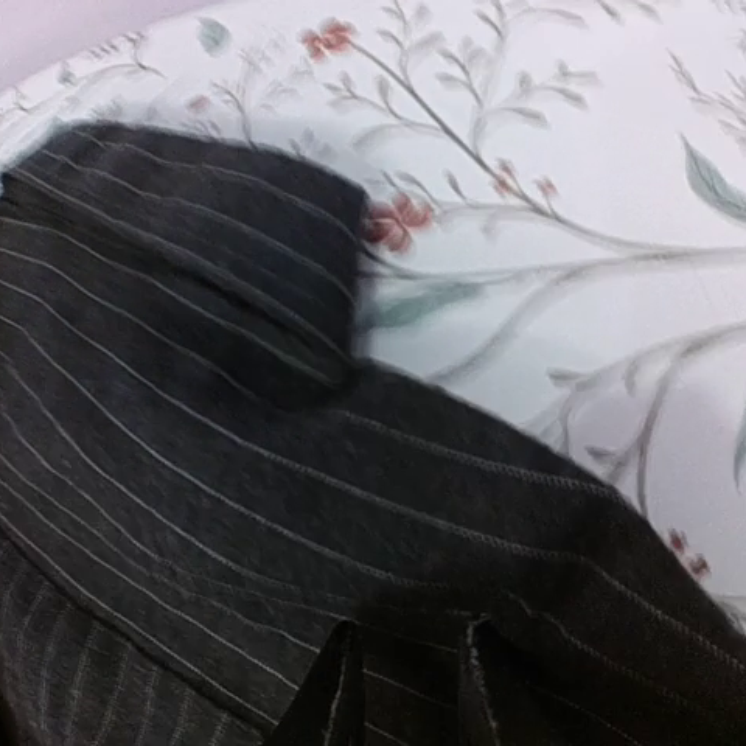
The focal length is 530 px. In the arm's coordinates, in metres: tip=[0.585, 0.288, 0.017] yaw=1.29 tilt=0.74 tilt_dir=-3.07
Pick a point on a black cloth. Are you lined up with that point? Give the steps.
Black cloth: pixel (219, 532)
Spot straight below the gripper: (410, 641)
Gap right in the image ≈ -0.040 m
Gap up in the image ≈ 0.021 m
Image right, in the arm's axes = (cos(yaw), sin(yaw)) = (cos(1.29), sin(1.29)) = (0.277, 0.961)
Image up, in the arm's axes = (-sin(yaw), cos(yaw)) = (-0.961, 0.277)
Move = gap right × image right + gap up × image up = -0.040 × (0.277, 0.961) + 0.021 × (-0.961, 0.277) = (-0.031, -0.033) m
New position = tip + move = (0.585, 0.288) + (-0.031, -0.033) = (0.554, 0.255) m
Distance to move = √((-0.031)² + (-0.033)²) = 0.045 m
Lined up (within 0.02 m)? 0.045 ≥ 0.02, so no
